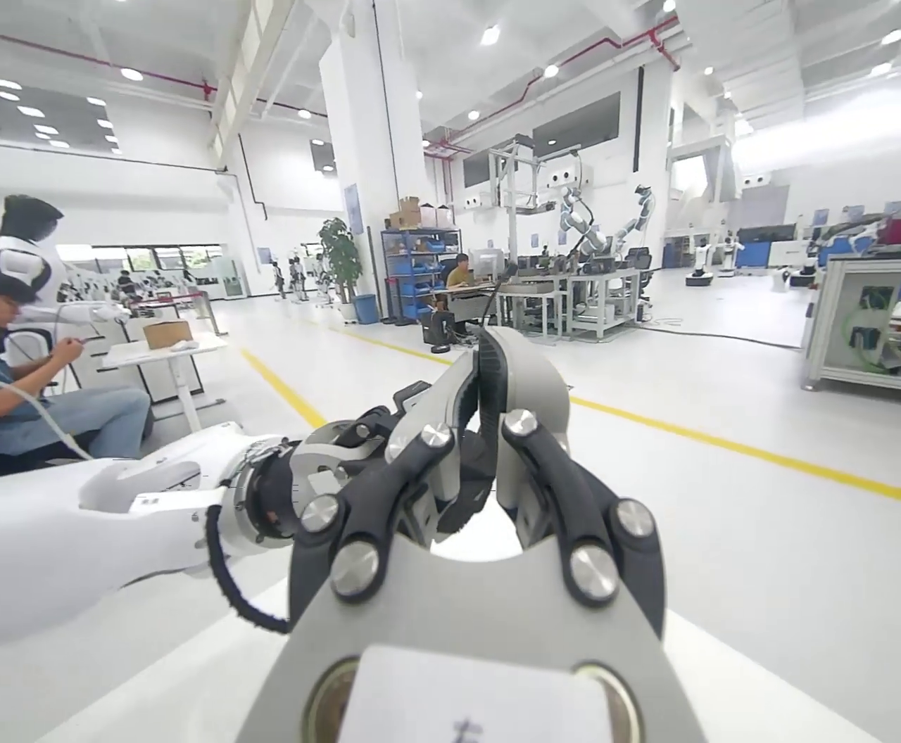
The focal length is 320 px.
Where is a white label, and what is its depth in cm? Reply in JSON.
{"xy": [408, 695], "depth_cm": 4.5}
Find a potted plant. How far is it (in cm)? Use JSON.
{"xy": [339, 248], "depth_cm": 544.7}
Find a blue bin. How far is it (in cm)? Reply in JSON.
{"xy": [367, 310], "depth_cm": 552.0}
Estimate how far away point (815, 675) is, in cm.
83.4
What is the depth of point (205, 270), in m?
6.854
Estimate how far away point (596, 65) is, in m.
5.555
